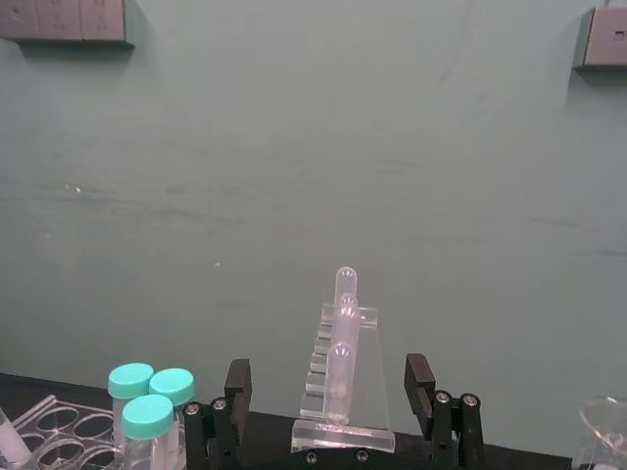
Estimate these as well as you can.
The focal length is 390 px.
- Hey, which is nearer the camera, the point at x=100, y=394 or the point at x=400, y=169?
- The point at x=100, y=394.
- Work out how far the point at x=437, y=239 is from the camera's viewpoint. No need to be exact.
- About 74 centimeters.
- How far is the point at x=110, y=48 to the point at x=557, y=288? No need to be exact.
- About 99 centimeters.
